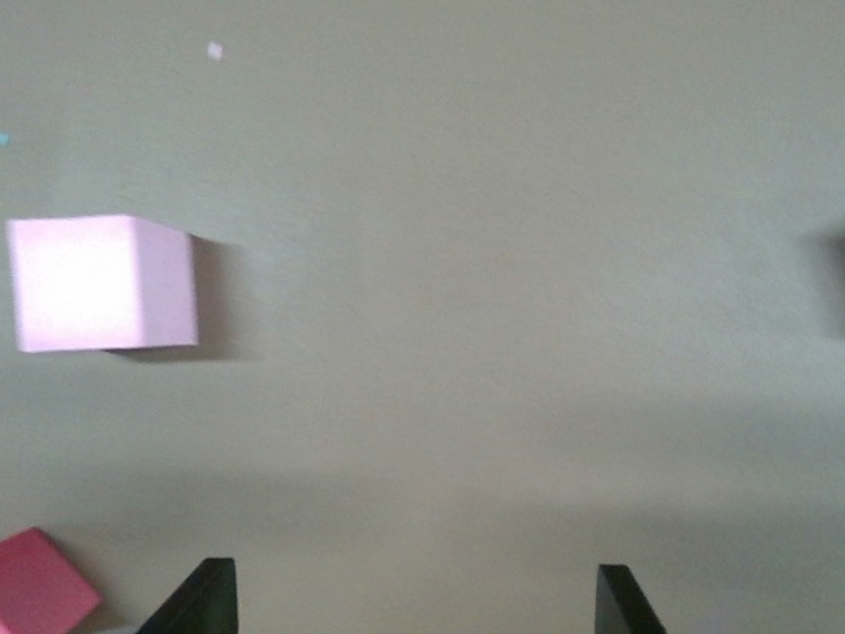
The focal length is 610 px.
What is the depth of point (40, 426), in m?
0.35
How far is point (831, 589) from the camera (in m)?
0.35
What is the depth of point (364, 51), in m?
0.34
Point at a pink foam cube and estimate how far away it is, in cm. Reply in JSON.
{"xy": [106, 281], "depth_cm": 28.9}
